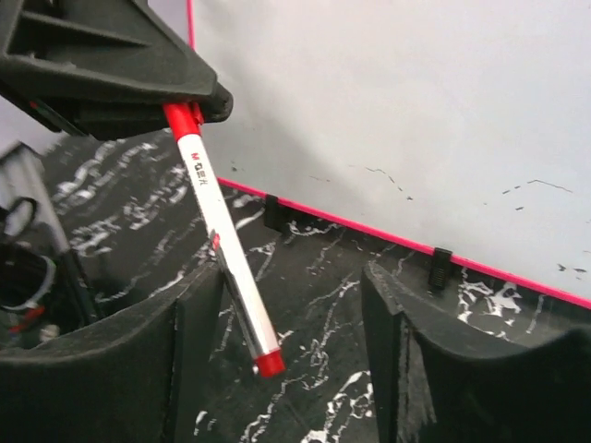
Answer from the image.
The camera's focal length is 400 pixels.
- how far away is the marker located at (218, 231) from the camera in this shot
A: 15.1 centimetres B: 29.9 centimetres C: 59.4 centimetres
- A
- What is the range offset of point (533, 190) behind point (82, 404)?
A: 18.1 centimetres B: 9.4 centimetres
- A
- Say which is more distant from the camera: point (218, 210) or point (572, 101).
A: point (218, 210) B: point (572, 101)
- B
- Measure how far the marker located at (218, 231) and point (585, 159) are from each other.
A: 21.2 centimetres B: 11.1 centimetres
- A
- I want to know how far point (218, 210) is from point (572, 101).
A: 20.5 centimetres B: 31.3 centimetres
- A
